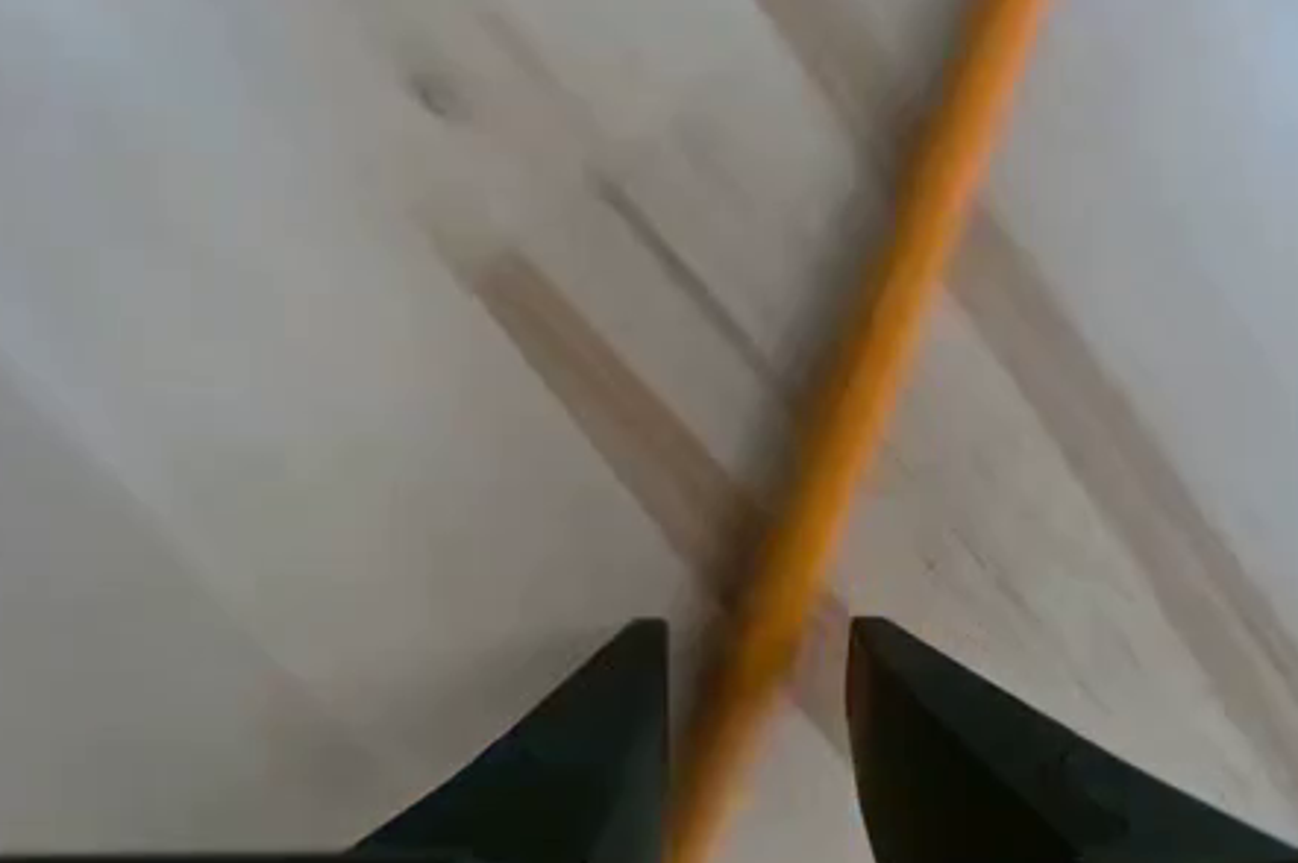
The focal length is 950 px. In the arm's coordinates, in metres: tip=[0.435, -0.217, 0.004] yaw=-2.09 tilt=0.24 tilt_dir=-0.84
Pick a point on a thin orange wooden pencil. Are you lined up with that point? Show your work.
Thin orange wooden pencil: at (853, 450)
Spot straight below the gripper: (758, 641)
Error right in the picture ≈ 0.011 m
Error up in the picture ≈ 0.023 m
Picture right, in the arm's axes = (cos(yaw), sin(yaw)) = (cos(-2.09), sin(-2.09)) = (-0.496, -0.868)
Picture up, in the arm's axes = (-sin(yaw), cos(yaw)) = (0.868, -0.496)
Move = error right × picture right + error up × picture up = 0.011 × (-0.496, -0.868) + 0.023 × (0.868, -0.496) = (0.015, -0.021) m
Goal = tip + move = (0.435, -0.217) + (0.015, -0.021) = (0.450, -0.238) m
Distance to move = √(0.015² + (-0.021)²) = 0.026 m
Lined up (within 0.02 m)? 0.026 ≥ 0.02, so no
